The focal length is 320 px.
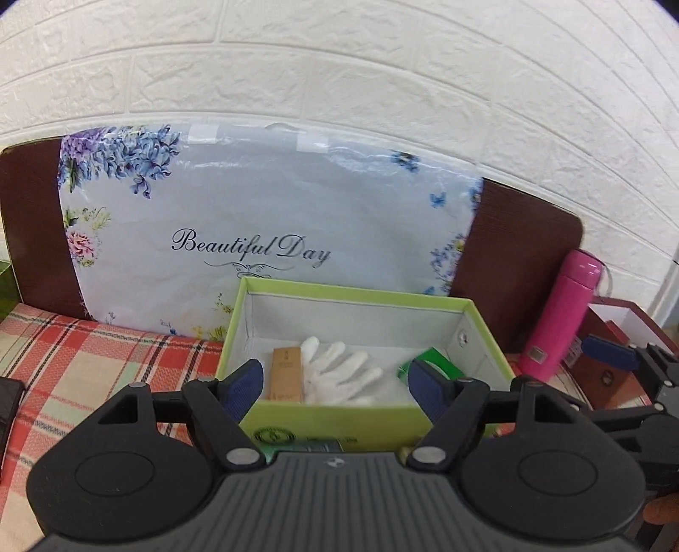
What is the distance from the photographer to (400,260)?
0.35 m

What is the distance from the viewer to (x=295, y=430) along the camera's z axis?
0.24 metres

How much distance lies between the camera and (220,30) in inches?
8.55

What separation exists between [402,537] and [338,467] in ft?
0.07

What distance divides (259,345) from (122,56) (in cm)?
38.5

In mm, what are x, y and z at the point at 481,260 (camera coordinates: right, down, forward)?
(182, -33, 360)

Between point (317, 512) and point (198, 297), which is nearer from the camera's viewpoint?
point (317, 512)

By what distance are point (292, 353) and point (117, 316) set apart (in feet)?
0.83

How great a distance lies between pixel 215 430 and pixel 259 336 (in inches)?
12.75

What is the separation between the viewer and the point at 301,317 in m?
0.37

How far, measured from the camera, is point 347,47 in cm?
24.2

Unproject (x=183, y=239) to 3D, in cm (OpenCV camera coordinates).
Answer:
(-16.2, -5.2, 30.9)

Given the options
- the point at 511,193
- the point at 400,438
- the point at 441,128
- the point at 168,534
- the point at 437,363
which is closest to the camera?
the point at 168,534

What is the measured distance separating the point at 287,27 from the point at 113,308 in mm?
394

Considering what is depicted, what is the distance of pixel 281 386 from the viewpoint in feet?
0.98

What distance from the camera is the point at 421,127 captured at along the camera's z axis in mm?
293

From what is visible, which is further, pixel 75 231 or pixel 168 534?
pixel 75 231

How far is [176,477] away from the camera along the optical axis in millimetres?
49

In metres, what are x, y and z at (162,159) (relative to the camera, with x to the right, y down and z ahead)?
(-0.171, -0.127, 0.261)

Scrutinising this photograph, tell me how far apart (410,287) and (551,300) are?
0.22m

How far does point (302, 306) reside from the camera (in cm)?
36.1

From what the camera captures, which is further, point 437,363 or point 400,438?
point 437,363

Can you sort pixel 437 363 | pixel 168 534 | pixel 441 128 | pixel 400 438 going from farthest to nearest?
1. pixel 437 363
2. pixel 441 128
3. pixel 400 438
4. pixel 168 534
